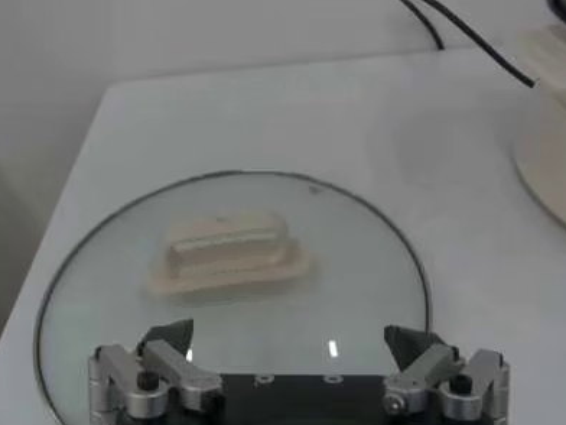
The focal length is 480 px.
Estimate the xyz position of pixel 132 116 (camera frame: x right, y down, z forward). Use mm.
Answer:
(-179, -113, 555)

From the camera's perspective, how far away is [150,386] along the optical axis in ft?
0.49

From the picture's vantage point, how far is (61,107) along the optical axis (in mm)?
639

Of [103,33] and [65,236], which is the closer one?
[65,236]

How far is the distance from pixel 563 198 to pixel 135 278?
0.34m

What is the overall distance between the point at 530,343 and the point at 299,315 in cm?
15.1

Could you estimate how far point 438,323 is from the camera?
0.33 m

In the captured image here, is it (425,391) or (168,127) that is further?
(168,127)

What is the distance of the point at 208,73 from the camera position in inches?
24.96

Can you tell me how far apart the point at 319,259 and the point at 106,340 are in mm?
163

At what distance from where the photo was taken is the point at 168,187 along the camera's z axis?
43.7 centimetres

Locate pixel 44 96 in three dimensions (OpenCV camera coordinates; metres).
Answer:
(-0.322, -0.156, 0.626)

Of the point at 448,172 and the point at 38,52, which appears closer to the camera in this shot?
the point at 448,172

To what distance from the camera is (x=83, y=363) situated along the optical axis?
30.1 cm

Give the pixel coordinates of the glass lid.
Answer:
[234,260]

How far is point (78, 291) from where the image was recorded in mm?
347

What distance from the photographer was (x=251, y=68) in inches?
25.04

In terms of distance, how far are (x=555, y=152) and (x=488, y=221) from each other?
73 millimetres
